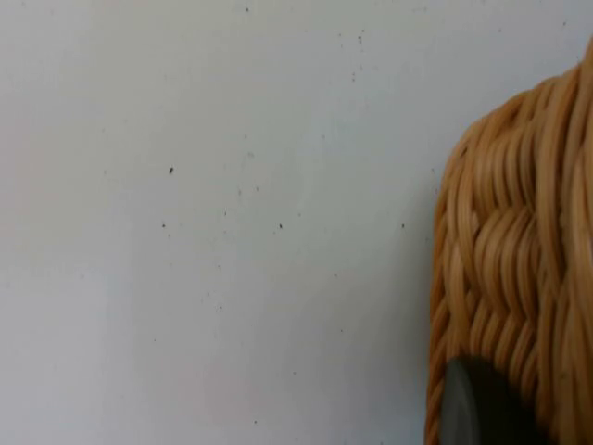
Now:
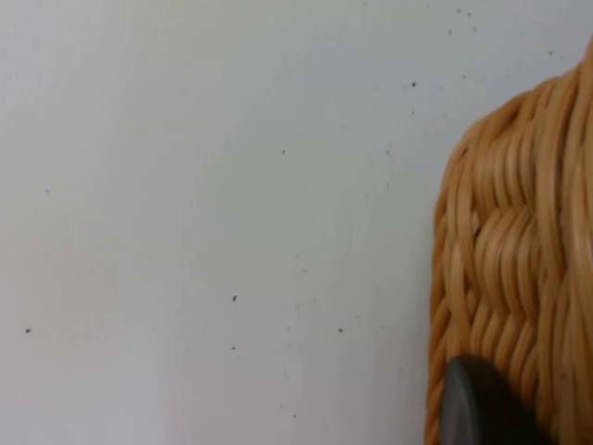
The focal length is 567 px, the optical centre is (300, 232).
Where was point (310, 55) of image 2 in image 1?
out of view
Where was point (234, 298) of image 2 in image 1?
[172, 169]
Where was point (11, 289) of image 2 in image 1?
out of view
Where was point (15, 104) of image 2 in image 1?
out of view
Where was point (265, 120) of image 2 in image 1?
out of view
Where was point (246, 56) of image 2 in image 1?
out of view
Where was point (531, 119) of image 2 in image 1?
moved
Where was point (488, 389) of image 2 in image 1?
on the gripper
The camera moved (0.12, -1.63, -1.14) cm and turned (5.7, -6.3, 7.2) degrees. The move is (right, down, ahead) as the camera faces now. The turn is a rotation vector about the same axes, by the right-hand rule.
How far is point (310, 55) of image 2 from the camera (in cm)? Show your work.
Same point in image 1: out of view, so can't triangulate
Depth: about 16.5 cm
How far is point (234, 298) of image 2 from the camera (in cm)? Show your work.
Same point in image 1: (172, 169)
Lens distortion: small
With the camera's turn undone = (172, 169) rotated by (-5.7, 6.3, -7.2) degrees = (233, 238)
Parallax in y = 238 - 298 = -60 px
Pixels from centre = 238 - 232 = 6 px
Depth = (focal length * move down - pixels from centre * move ahead) / parallax = (567 * (-1.63) - 6 * (-1.14)) / (-60) = (-924.21 - (-6.84)) / (-60) = -917.37 / (-60) = 15.3 cm
